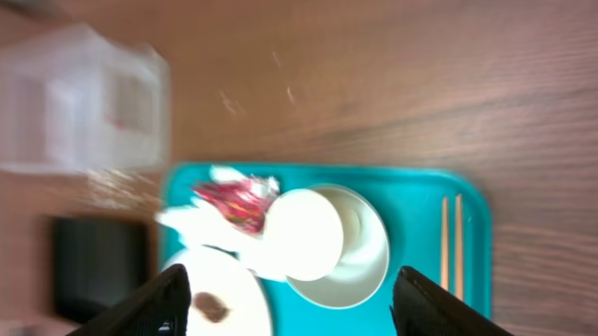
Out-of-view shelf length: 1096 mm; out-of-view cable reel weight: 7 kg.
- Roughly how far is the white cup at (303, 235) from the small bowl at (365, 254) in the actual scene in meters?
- 0.093 m.
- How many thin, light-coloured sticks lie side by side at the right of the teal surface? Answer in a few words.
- Two sticks.
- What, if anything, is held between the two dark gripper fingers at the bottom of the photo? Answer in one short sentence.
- The gripper isn't holding anything between its fingers.
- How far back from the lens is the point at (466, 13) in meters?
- 0.299 m.
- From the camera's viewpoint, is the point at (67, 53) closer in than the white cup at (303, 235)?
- No.
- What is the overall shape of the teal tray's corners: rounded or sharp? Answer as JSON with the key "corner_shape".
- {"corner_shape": "rounded"}
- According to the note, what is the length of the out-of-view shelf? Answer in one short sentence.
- The out-of-view shelf is 1096 mm long.
